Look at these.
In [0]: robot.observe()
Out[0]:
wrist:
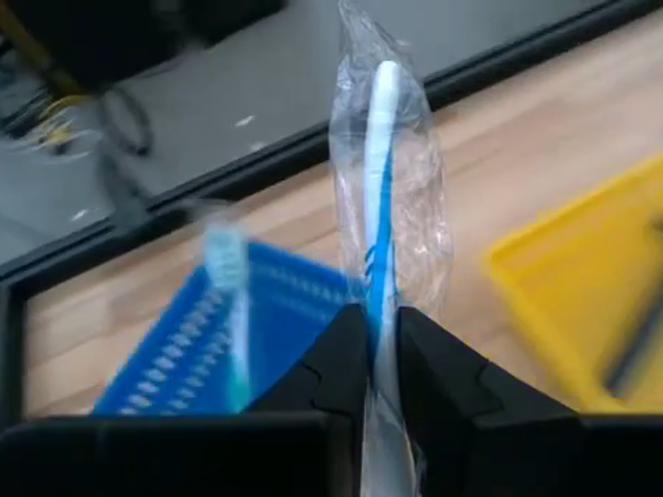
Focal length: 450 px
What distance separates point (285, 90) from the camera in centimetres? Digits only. 182.2
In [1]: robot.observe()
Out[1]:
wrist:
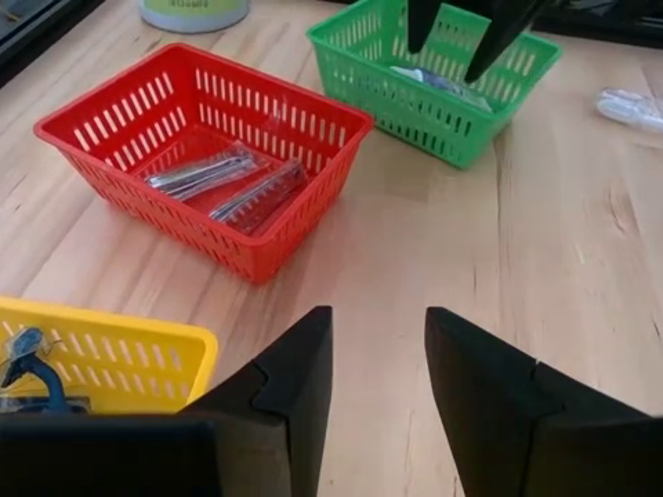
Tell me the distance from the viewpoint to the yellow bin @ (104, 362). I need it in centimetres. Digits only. 18.8
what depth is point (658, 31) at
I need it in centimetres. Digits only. 42.7
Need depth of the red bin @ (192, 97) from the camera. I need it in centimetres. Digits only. 31.0
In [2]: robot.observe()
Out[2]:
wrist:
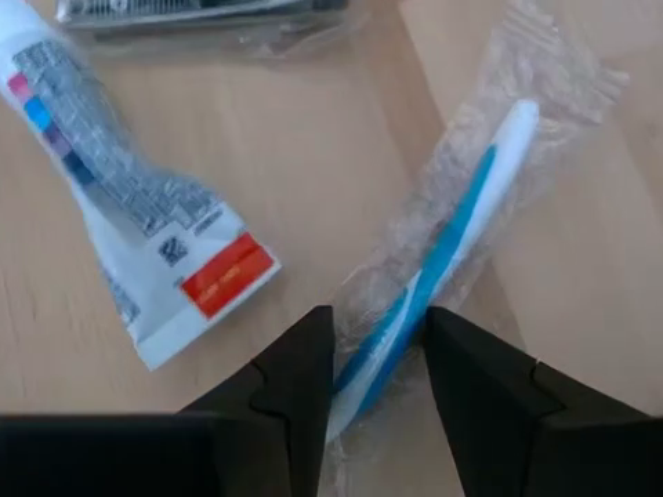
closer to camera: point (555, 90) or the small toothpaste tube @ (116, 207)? small toothpaste tube @ (116, 207)
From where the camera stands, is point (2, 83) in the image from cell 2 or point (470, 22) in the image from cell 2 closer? point (2, 83) in the image from cell 2
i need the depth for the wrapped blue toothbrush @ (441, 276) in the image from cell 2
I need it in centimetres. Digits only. 10.7
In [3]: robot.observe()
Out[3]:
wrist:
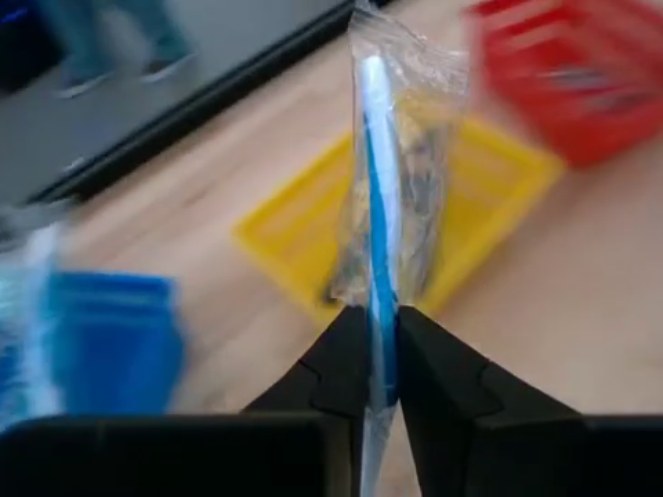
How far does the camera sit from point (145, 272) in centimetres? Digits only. 31.5
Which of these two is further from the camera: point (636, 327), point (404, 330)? point (636, 327)
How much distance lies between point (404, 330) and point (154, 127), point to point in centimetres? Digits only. 34.5
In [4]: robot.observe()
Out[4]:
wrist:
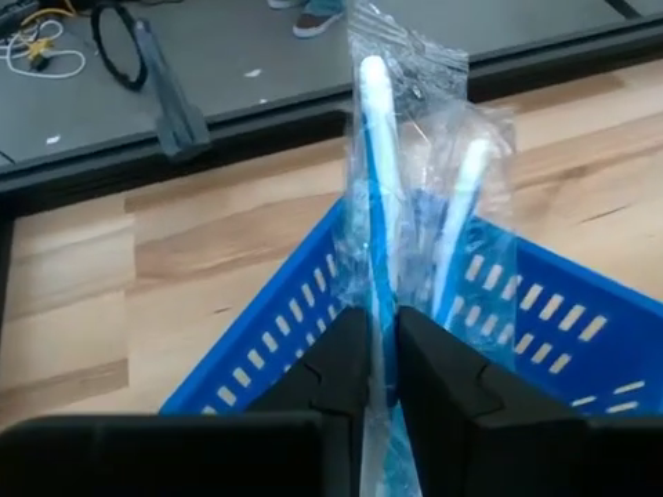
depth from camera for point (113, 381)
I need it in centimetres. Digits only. 18.7
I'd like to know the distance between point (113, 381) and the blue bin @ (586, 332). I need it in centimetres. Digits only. 18.2
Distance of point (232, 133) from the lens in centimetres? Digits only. 23.9
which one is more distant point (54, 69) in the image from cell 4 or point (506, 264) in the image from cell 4 point (54, 69) in the image from cell 4
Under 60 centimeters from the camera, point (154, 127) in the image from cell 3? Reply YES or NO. YES
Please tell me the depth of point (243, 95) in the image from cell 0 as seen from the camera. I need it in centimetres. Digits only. 185.3
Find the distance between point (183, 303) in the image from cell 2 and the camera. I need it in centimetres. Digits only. 10.1
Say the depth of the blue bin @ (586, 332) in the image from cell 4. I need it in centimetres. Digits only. 14.5
